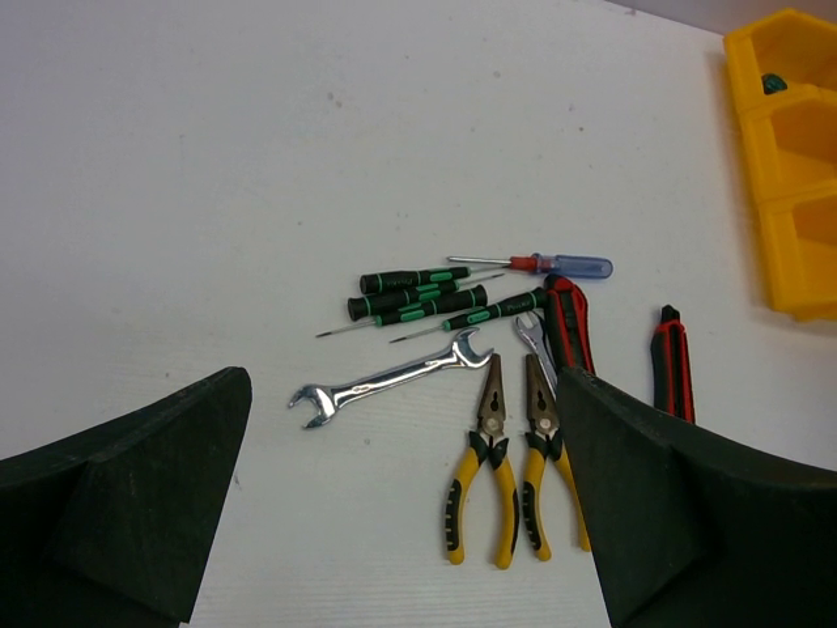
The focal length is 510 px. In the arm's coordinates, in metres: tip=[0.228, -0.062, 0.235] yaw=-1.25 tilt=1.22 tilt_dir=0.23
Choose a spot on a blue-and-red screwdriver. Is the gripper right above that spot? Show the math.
Blue-and-red screwdriver: at (556, 266)
Where the gripper would land: (334, 448)
Error right in the image: about 0.191 m
Error up in the image: about 0.164 m
Image right, in the arm's axes = (cos(yaw), sin(yaw)) = (cos(-1.25), sin(-1.25)) = (0.315, -0.949)
Image up, in the arm's axes = (-sin(yaw), cos(yaw)) = (0.949, 0.315)
Move = error right * image right + error up * image up = 0.191 * (0.315, -0.949) + 0.164 * (0.949, 0.315) = (0.216, -0.130) m
New position = tip + move = (0.228, -0.062) + (0.216, -0.130) = (0.444, -0.192) m
Distance to move = sqrt(0.216^2 + (-0.130)^2) = 0.252 m
Lined up (within 0.02 m)? 0.252 >= 0.02, so no
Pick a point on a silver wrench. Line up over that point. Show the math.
Silver wrench: at (394, 380)
Where the gripper would land: (334, 448)
Error right in the image: about 0.043 m
Error up in the image: about 0.053 m
Image right, in the arm's axes = (cos(yaw), sin(yaw)) = (cos(-1.25), sin(-1.25)) = (0.315, -0.949)
Image up, in the arm's axes = (-sin(yaw), cos(yaw)) = (0.949, 0.315)
Move = error right * image right + error up * image up = 0.043 * (0.315, -0.949) + 0.053 * (0.949, 0.315) = (0.064, -0.024) m
New position = tip + move = (0.228, -0.062) + (0.064, -0.024) = (0.292, -0.086) m
Distance to move = sqrt(0.064^2 + (-0.024)^2) = 0.068 m
Lined up to begin with (within 0.02 m)? 0.068 >= 0.02, so no
